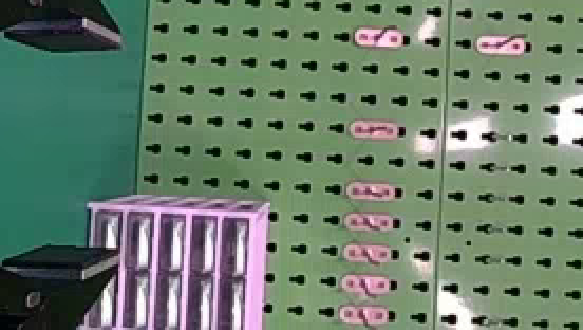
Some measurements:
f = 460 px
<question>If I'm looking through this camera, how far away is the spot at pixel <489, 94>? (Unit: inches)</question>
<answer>Around 28.4 in.</answer>
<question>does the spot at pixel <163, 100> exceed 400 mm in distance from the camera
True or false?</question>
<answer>True.</answer>
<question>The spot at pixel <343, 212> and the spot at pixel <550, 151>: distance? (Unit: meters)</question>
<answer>0.349 m</answer>
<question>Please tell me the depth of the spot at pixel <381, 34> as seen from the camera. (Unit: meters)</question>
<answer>Depth: 0.726 m.</answer>
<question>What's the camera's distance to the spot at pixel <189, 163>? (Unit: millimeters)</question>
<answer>752 mm.</answer>
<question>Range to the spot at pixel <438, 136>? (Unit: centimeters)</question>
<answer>Around 72.6 cm.</answer>
